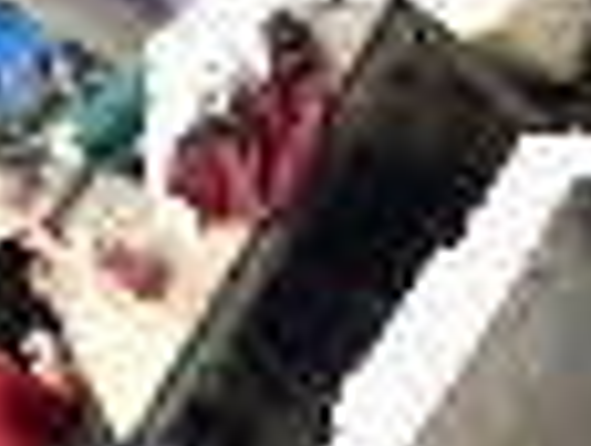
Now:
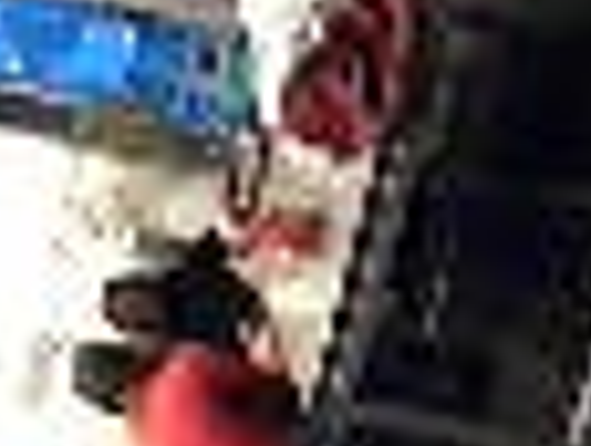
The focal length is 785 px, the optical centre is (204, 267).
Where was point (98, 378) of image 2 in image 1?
out of view
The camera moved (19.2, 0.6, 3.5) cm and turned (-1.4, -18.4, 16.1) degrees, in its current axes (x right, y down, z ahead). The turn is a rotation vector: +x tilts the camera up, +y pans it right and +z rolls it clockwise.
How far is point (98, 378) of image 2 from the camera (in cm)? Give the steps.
In image 1: out of view, so can't triangulate
Estimated depth ≈ 195.7 cm
